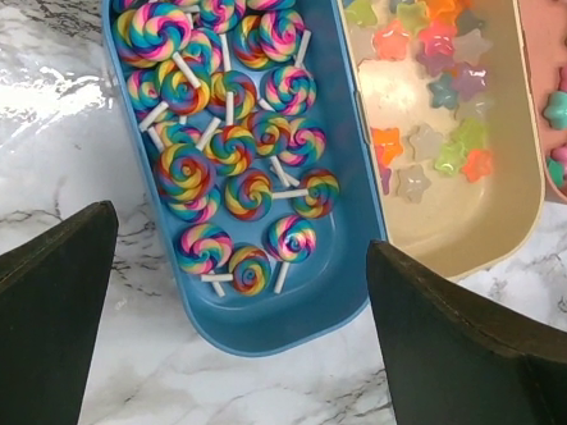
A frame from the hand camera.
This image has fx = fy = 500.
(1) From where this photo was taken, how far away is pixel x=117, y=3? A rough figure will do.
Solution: Close to 21 centimetres.
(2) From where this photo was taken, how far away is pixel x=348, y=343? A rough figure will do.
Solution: Close to 30 centimetres.
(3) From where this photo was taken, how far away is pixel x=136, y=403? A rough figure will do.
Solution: Close to 26 centimetres.
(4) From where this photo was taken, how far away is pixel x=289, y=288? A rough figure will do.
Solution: Close to 27 centimetres.
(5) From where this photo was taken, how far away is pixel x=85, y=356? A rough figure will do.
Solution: Close to 13 centimetres.
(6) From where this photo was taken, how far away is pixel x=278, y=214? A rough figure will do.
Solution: Close to 27 centimetres.
